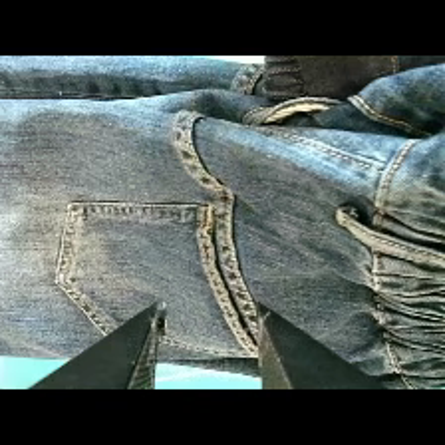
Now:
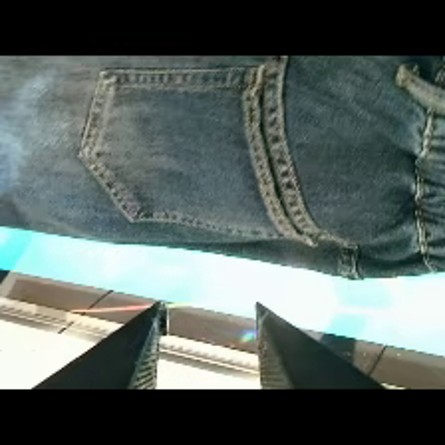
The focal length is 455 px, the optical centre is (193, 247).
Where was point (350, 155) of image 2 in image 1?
[307, 289]
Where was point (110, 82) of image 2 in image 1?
[78, 213]
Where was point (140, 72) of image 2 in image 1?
[104, 204]
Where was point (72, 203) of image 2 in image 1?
[51, 327]
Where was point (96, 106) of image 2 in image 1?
[67, 235]
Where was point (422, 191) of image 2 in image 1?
[384, 319]
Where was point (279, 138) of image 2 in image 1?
[235, 274]
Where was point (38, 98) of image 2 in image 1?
[12, 231]
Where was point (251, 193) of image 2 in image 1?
[218, 322]
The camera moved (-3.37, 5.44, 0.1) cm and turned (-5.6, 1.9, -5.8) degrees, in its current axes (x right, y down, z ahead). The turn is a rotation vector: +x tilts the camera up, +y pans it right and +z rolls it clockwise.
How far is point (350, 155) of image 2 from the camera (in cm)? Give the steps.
In image 1: (307, 289)
Lens distortion: small
Corrected for the turn = (307, 289) rotated by (5.6, -1.9, 5.8) degrees = (288, 255)
Disparity in y = 255 - 155 = 100 px
Pixels from centre = 255 - 247 = 8 px
Depth = (focal length · move down - pixels from centre · move ahead) / disparity = (455 · 5.44 - 8 · 0.1) / 100 = (2475.2 - 0.8) / 100 = 2474.4 / 100 = 24.7 cm
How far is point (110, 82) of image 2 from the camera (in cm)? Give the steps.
In image 1: (78, 213)
Lens distortion: small
Corrected for the turn = (78, 213) rotated by (5.6, -1.9, 5.8) degrees = (67, 155)
Disparity in y = 155 - 82 = 73 px
Pixels from centre = 155 - 247 = -92 px
Depth = (focal length · move down - pixels from centre · move ahead) / disparity = (455 · 5.44 - (-92) · 0.1) / 73 = (2475.2 - (-9.2)) / 73 = 2484.4 / 73 = 34.0 cm
